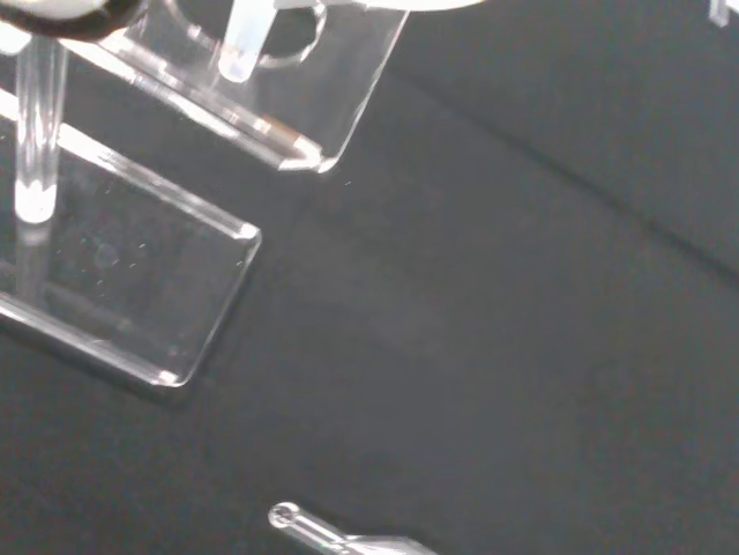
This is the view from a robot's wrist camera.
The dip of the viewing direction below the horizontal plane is 55 degrees.
